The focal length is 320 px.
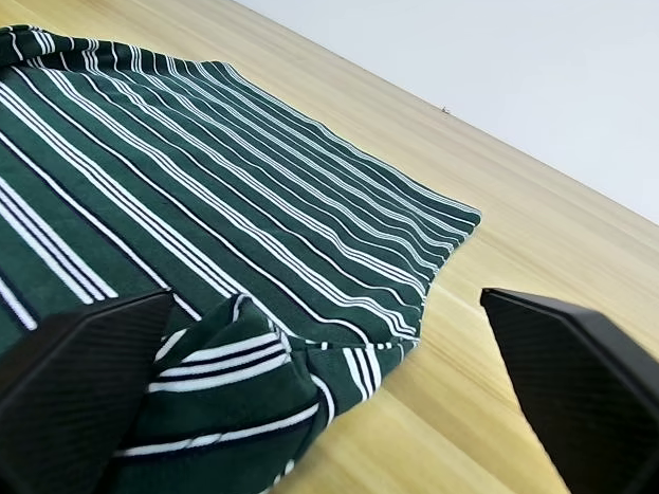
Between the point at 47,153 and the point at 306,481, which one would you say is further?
the point at 47,153

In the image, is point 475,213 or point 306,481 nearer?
point 306,481

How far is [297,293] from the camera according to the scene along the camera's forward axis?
143 millimetres

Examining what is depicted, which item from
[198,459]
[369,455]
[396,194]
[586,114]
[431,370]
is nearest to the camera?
[198,459]

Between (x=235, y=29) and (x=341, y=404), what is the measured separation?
602mm

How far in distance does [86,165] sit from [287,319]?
12.6cm

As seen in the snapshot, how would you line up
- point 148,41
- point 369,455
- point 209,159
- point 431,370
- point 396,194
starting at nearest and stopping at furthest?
point 369,455 < point 431,370 < point 209,159 < point 396,194 < point 148,41

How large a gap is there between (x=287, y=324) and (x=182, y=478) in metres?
0.061

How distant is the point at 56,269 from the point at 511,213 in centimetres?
35.3

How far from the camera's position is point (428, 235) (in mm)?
232

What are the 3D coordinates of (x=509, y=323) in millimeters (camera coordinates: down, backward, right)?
(20, -81, 46)

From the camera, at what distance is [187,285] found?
4.92 inches

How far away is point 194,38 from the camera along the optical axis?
1.403 feet

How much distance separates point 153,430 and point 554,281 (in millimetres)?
269

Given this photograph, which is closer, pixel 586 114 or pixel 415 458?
pixel 415 458

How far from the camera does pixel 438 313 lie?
0.166 meters

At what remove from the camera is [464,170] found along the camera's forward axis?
0.378 meters

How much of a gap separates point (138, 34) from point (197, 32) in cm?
11.1

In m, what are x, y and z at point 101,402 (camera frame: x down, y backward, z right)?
(0.031, -0.062, -0.045)

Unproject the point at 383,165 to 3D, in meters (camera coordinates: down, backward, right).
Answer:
(-0.077, -0.310, 0.051)

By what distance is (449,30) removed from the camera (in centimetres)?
62.7

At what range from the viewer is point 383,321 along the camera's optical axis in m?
0.145

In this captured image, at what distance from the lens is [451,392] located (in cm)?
12.9
